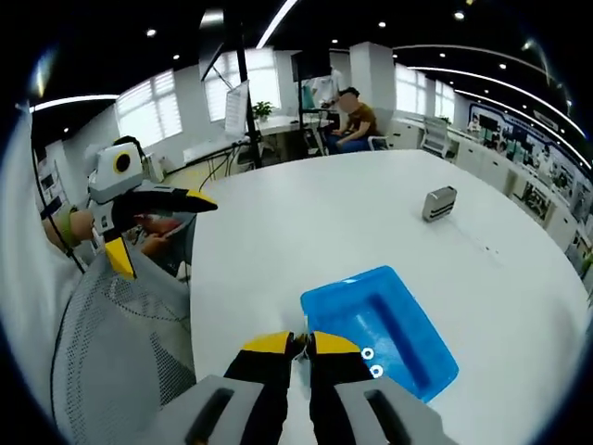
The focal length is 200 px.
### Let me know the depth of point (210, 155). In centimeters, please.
Estimated at 61.5 centimeters.

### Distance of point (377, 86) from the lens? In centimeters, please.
261.9 centimeters or so.

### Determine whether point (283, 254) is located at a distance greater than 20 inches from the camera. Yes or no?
No.

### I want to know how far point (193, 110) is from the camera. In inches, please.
That's 115.2 inches.

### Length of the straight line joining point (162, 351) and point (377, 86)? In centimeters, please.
Just about 415.5 centimeters.

